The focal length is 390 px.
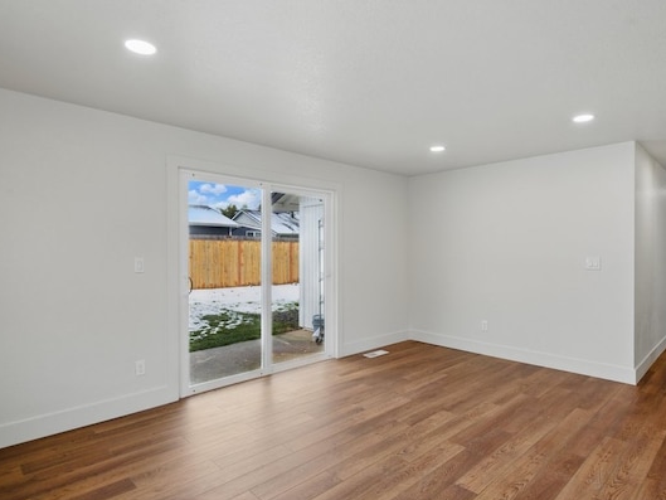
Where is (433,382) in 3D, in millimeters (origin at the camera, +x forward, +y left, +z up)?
(4109, -1075, -1402)

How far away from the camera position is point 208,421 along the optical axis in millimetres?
3251

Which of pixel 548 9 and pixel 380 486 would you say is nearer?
pixel 548 9

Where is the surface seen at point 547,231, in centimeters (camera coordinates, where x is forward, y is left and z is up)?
(463, -260, 23)

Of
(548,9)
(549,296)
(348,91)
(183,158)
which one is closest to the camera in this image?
(548,9)

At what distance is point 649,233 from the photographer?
14.9ft

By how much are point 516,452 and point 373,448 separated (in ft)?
3.27

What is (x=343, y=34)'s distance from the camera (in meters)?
2.05

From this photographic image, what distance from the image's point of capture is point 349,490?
7.47 ft

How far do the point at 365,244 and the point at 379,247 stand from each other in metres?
0.30

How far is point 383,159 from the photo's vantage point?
194 inches

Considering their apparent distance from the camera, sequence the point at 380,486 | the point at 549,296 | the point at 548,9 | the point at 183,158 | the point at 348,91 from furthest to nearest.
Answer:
1. the point at 549,296
2. the point at 183,158
3. the point at 348,91
4. the point at 380,486
5. the point at 548,9

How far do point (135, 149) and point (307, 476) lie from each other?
9.77 ft

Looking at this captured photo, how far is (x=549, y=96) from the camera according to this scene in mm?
2812

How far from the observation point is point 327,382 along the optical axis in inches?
164

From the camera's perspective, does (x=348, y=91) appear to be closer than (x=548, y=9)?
No

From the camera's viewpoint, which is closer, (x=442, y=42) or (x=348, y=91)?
(x=442, y=42)

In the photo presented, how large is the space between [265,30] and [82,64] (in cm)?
128

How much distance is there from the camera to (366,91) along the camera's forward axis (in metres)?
2.79

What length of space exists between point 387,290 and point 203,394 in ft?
9.69

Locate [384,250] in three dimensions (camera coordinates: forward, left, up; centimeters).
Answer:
(576, -77, 0)

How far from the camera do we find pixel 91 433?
3061 mm

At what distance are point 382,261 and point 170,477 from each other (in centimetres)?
391
